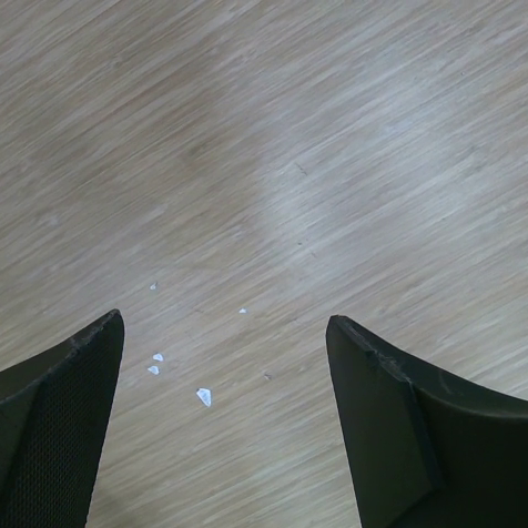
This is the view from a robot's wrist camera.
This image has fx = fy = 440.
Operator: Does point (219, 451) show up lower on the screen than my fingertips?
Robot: Yes.
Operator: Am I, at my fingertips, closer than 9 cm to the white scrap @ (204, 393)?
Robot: No.
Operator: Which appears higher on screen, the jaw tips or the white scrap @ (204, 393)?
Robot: The jaw tips.
